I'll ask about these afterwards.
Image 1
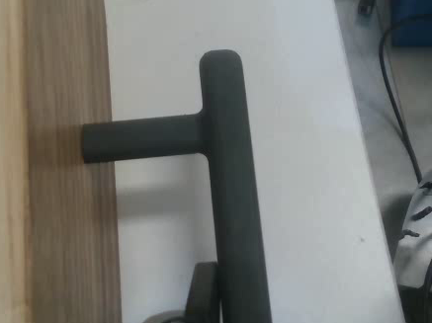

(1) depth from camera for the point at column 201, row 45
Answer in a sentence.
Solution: Measured from the camera, the point at column 201, row 45 is 28.4 centimeters away.
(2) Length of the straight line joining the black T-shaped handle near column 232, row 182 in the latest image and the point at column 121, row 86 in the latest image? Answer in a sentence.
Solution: Between the black T-shaped handle near column 232, row 182 in the latest image and the point at column 121, row 86 in the latest image, the distance is 11.4 centimeters.
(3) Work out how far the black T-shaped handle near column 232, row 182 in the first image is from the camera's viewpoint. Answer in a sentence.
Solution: Looking through the camera, the black T-shaped handle near column 232, row 182 in the first image is about 18.6 centimeters away.
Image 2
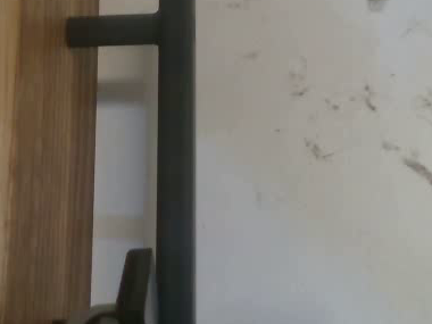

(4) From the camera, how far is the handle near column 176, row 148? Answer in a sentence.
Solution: The estimated depth of the handle near column 176, row 148 from the camera is 28.5 centimeters.
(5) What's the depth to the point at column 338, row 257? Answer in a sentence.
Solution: The distance from the camera to the point at column 338, row 257 is 33.1 centimeters.
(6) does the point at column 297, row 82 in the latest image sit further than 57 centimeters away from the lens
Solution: no
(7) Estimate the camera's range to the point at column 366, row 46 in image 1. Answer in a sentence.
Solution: The camera is separated from the point at column 366, row 46 in image 1 by 88.3 centimeters.
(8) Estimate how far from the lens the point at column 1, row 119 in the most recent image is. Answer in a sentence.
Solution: From the lens, the point at column 1, row 119 in the most recent image is about 23.1 centimeters away.
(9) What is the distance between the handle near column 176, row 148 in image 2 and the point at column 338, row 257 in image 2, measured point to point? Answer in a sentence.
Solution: Taking depth into account, the handle near column 176, row 148 in image 2 and the point at column 338, row 257 in image 2 are 10.1 centimeters apart.
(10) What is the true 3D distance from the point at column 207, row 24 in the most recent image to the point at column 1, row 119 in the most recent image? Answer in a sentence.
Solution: The vector from the point at column 207, row 24 in the most recent image to the point at column 1, row 119 in the most recent image has a length of 15.6 centimeters.
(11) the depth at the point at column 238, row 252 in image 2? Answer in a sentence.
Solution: Seen from the camera, the point at column 238, row 252 in image 2 lies at a depth of 33.6 centimeters.
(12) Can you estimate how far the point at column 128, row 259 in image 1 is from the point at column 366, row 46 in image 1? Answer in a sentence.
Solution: The actual distance between the point at column 366, row 46 in image 1 and the point at column 128, row 259 in image 1 is close to 70.8 centimeters.
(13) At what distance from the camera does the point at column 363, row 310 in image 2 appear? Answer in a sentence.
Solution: Along the camera's viewing axis, the point at column 363, row 310 in image 2 is 32.5 centimeters out.
